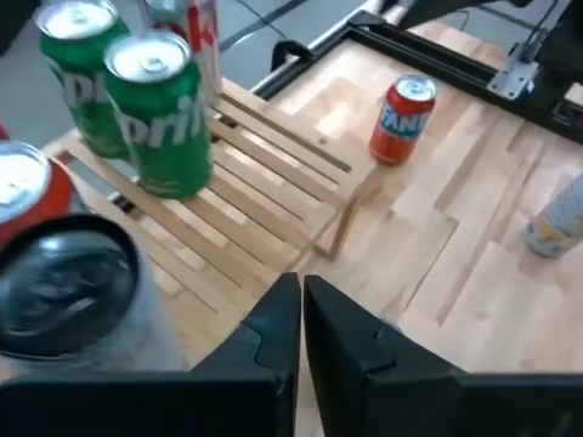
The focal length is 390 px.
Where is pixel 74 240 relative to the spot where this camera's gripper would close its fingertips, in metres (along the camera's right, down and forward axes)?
(-0.079, -0.012, 0.023)

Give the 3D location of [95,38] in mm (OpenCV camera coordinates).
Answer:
(-134, -124, 260)

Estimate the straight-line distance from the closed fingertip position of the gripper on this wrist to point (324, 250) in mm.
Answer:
398

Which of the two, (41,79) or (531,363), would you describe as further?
(41,79)

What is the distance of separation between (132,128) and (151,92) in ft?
0.107

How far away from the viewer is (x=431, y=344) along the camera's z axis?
0.458m

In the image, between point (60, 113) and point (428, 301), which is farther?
point (60, 113)

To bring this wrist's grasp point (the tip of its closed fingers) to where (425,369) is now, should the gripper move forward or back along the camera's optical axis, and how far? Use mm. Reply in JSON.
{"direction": "back", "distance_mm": 51}

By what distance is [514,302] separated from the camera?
0.499 meters

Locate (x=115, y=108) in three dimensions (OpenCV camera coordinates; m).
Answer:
(-0.116, -0.072, 0.252)

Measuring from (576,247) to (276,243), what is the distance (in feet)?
1.518

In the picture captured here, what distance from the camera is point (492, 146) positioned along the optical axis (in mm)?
654

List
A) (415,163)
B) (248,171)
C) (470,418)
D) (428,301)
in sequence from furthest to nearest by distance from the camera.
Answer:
(415,163)
(428,301)
(248,171)
(470,418)

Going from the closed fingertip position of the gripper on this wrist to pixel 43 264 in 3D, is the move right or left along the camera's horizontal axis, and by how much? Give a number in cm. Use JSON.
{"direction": "left", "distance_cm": 8.6}

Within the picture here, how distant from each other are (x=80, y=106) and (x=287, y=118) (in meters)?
0.194

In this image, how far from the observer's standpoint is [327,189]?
14.04 inches

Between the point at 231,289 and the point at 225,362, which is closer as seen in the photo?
the point at 225,362

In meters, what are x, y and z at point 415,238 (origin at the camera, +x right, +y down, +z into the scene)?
(0.166, 0.027, 0.539)

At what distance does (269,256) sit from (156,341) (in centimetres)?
16.6

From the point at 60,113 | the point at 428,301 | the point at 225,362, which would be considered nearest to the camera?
the point at 225,362

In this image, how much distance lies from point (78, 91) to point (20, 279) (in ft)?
0.682

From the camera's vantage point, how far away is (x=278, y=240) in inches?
12.73

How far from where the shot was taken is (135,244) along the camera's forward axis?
0.442 feet

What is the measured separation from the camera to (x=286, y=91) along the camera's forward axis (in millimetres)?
685

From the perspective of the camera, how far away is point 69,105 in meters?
0.296

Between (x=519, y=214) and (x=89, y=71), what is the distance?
569 mm

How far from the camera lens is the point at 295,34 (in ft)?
7.380
